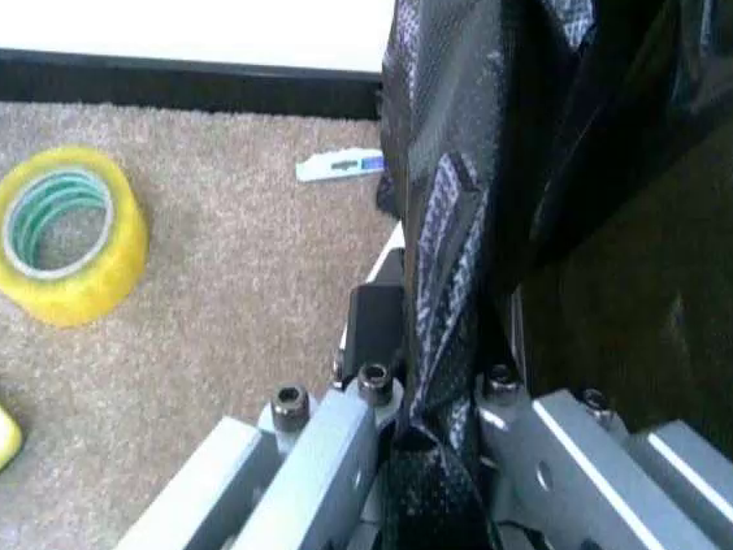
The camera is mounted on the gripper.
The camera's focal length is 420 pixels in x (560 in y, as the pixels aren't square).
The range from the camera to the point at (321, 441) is 0.079 m.
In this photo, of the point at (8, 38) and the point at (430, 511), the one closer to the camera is the point at (430, 511).
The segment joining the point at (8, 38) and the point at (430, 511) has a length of 0.513 m.
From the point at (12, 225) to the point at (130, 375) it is 0.139 m.
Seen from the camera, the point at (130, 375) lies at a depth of 0.380 m.
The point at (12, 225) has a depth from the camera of 0.369 m.
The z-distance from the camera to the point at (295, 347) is 0.409 m.
